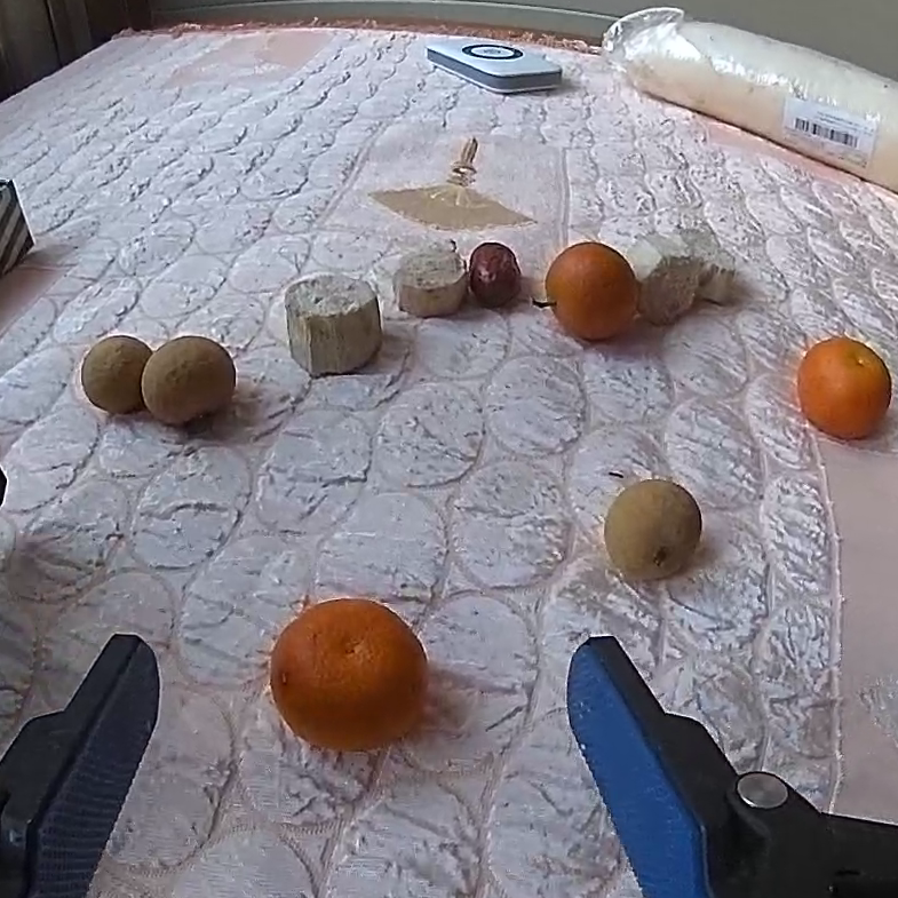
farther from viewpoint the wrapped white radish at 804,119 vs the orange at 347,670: wrapped white radish
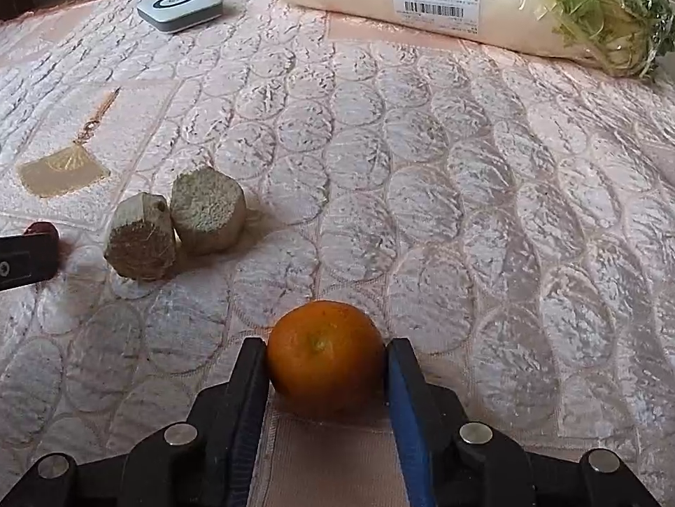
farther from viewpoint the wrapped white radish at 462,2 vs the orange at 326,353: wrapped white radish
